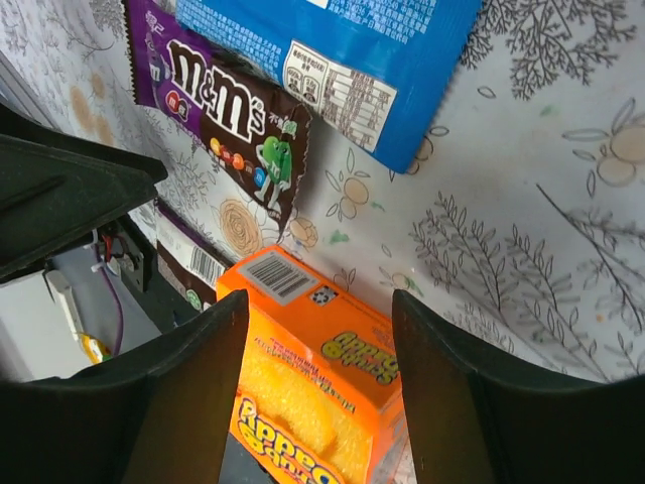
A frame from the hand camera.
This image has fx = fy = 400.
If the robot clears objects from right to left in the image, which does it pick first, the blue packet near (370, 63) or the purple packet near (252, 125)?
=> the blue packet
Suppose an object were set at the exact midpoint of the blue packet near (370, 63) and the purple packet near (252, 125). Would it show up left of the blue packet near (370, 63) in the image?
=> yes
